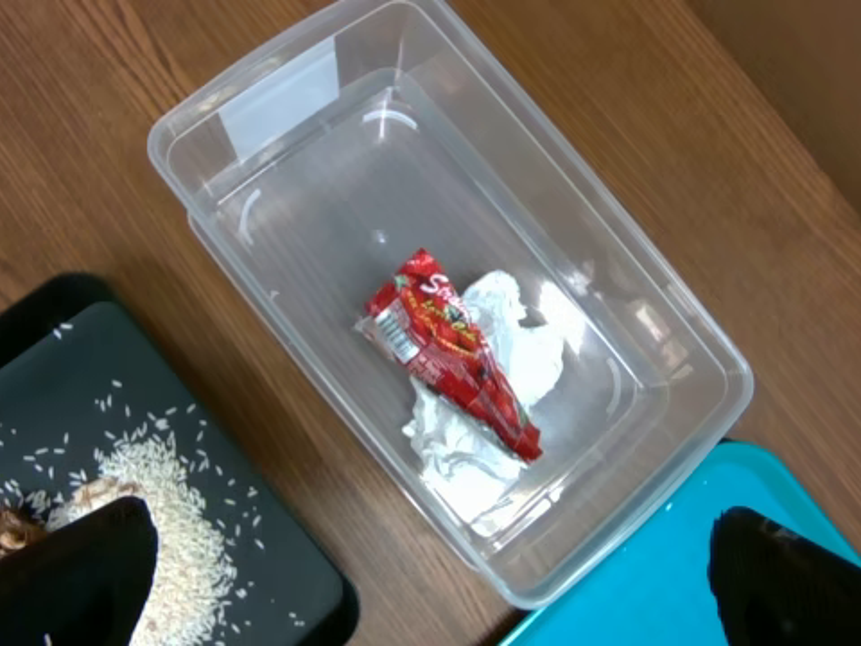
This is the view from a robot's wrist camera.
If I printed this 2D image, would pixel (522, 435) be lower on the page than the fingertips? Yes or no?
No.
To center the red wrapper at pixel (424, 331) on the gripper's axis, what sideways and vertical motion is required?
Left: 7 mm, down: 79 mm.
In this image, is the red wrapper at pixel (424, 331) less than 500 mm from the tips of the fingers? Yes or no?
Yes.
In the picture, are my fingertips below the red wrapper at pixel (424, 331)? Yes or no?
Yes.
